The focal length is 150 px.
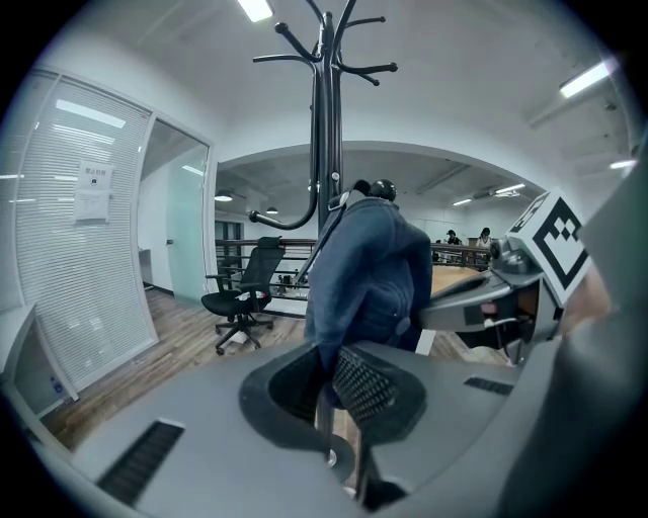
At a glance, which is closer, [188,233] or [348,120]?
[348,120]

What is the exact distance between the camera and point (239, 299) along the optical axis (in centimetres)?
125.1

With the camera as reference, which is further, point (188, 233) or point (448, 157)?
point (188, 233)

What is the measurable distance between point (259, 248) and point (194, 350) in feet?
4.206

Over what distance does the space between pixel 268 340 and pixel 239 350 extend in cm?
30.9

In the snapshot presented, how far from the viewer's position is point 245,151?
66.06 inches

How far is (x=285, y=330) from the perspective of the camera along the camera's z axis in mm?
1594

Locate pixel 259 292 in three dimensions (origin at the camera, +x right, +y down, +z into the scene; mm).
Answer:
(-659, 355, 1478)

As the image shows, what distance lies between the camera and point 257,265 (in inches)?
62.84

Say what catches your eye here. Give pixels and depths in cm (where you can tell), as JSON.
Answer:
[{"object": "garment", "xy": [369, 273]}, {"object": "pole", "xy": [324, 152], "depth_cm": 20.4}]

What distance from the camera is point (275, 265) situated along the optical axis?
1503mm

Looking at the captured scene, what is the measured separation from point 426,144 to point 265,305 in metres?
2.514

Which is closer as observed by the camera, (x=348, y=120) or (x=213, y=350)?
(x=213, y=350)

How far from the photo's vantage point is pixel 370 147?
1493 millimetres

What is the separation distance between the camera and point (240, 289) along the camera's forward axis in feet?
3.856

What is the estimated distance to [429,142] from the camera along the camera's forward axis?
1281 millimetres

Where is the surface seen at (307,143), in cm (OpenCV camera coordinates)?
(-19.6, -136.3, 154.4)

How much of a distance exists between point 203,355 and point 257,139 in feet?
8.354
